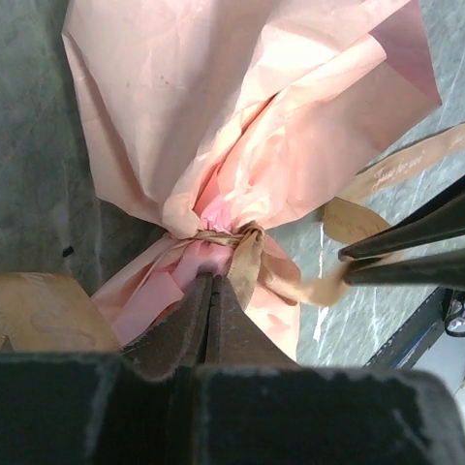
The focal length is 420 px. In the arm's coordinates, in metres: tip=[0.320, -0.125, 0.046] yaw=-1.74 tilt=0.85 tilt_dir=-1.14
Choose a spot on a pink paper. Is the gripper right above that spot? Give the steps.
Pink paper: pixel (246, 96)
Where the gripper would land: (155, 247)
Gap right in the picture ~ 0.012 m
Gap up in the picture ~ 0.063 m
Picture right, in the arm's axes = (cos(yaw), sin(yaw)) = (cos(-1.74), sin(-1.74)) = (-0.168, -0.986)
Picture up, in the arm's axes = (-sin(yaw), cos(yaw)) = (0.986, -0.168)
Move = gap right * picture right + gap up * picture up = 0.012 * (-0.168, -0.986) + 0.063 * (0.986, -0.168) = (0.060, -0.022) m
Goal = tip + move = (0.320, -0.125) + (0.060, -0.022) = (0.380, -0.147) m
Distance to move = sqrt(0.060**2 + (-0.022)**2) = 0.064 m
Lined up (within 0.02 m)? 0.064 >= 0.02, so no
